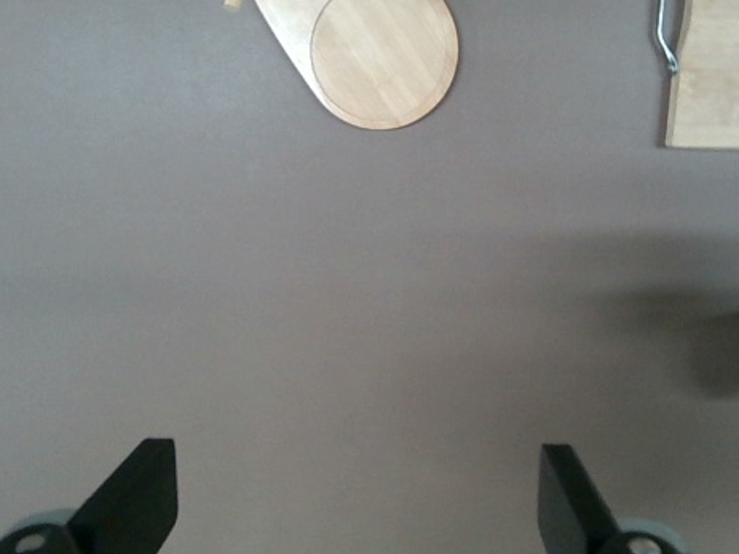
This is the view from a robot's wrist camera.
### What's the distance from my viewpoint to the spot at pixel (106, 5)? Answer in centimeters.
It's roughly 54.9 cm from the lens.

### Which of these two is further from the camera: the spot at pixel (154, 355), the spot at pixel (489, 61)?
My answer is the spot at pixel (154, 355).

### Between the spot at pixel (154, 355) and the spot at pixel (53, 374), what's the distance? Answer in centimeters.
I'd say 10.9 cm.

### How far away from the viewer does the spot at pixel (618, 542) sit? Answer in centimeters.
The spot at pixel (618, 542) sits about 10.8 cm away.

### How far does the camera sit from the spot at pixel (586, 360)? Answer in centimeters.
It's roughly 59.0 cm from the lens.

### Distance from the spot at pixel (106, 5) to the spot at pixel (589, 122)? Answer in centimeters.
About 44.5 cm apart.

